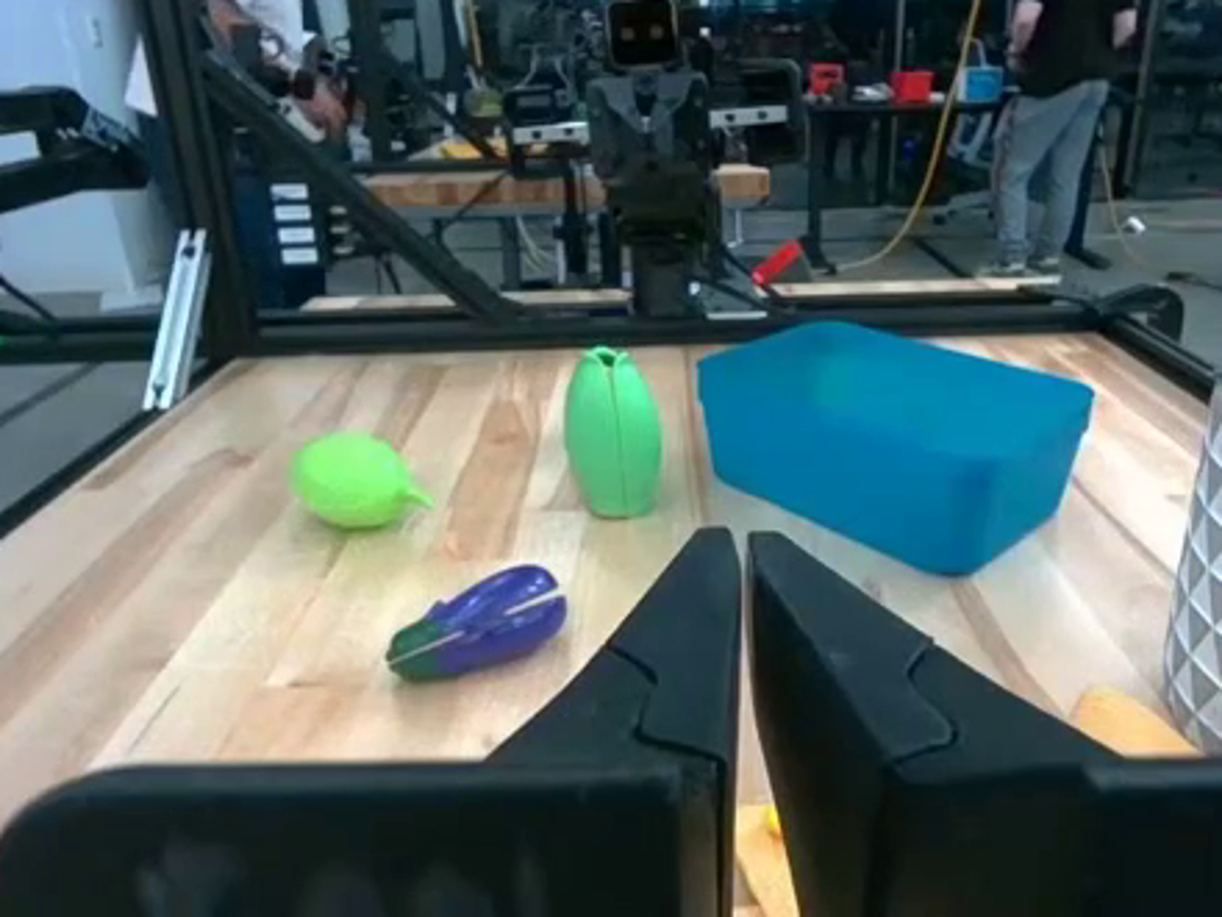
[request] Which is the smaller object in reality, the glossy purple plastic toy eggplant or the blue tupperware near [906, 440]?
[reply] glossy purple plastic toy eggplant
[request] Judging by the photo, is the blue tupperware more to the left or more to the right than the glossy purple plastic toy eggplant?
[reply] right
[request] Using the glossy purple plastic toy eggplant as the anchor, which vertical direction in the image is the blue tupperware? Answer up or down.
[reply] up
